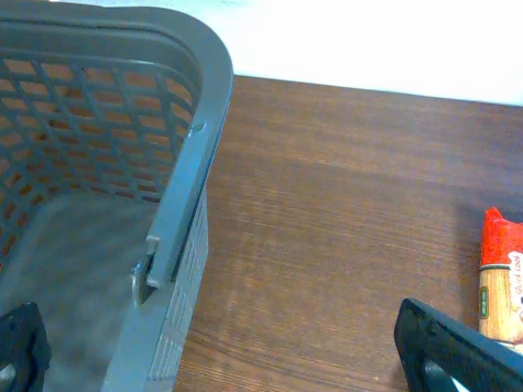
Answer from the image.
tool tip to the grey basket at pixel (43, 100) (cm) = 31.4
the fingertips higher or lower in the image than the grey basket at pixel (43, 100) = lower
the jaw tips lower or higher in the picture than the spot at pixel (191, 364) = higher
